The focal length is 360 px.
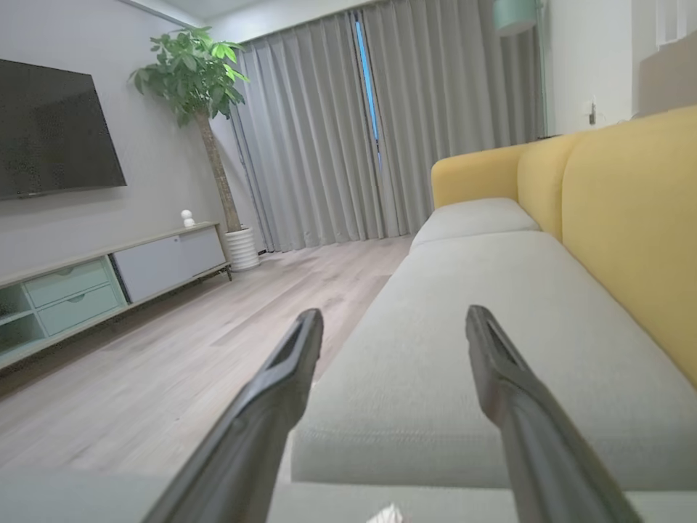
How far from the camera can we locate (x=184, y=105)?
3.110 m

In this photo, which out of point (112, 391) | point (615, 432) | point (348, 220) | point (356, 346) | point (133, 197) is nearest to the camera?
point (615, 432)

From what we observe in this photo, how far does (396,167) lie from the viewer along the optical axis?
11.391ft

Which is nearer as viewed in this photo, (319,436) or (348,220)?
(319,436)

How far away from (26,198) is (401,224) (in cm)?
271.0

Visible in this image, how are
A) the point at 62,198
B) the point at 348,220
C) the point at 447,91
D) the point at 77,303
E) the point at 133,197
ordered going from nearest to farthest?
1. the point at 77,303
2. the point at 62,198
3. the point at 133,197
4. the point at 447,91
5. the point at 348,220

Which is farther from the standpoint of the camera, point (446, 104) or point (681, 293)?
point (446, 104)

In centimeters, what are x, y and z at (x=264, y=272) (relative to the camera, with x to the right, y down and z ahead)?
(-70.7, 9.7, 316.2)

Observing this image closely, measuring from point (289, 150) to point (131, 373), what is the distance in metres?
2.691

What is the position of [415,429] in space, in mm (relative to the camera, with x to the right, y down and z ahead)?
(86, 217, 439)

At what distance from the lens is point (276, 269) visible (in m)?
3.188

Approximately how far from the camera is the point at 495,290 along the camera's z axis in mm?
734

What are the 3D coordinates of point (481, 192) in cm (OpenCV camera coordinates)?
(91.9, -47.7, 244.5)

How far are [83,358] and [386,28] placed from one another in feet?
10.857

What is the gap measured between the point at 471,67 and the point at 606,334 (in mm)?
3163

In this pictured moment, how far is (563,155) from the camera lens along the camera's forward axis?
124.7 cm

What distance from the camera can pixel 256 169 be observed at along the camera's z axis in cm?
393.2

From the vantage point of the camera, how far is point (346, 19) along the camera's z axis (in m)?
3.309

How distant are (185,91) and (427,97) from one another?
1.974 metres

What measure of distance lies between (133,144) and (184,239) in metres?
0.809

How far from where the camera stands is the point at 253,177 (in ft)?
13.022

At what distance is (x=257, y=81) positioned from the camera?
3706 mm

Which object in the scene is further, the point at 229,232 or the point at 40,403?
the point at 229,232
